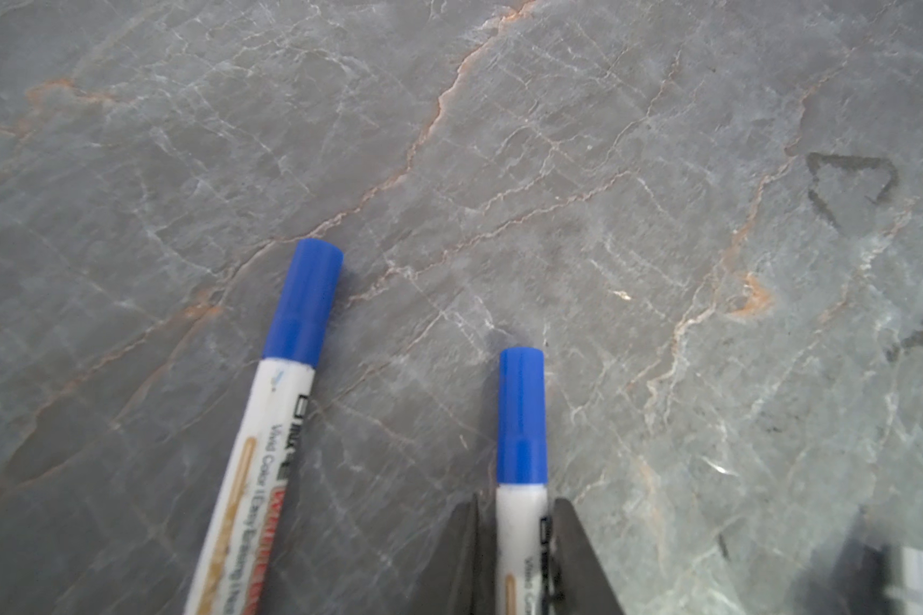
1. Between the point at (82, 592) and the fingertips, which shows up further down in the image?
The point at (82, 592) is further down in the image.
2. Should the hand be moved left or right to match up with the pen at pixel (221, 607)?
Going by the photo, left.
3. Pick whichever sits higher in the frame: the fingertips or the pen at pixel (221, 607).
In the frame, the fingertips appear higher than the pen at pixel (221, 607).
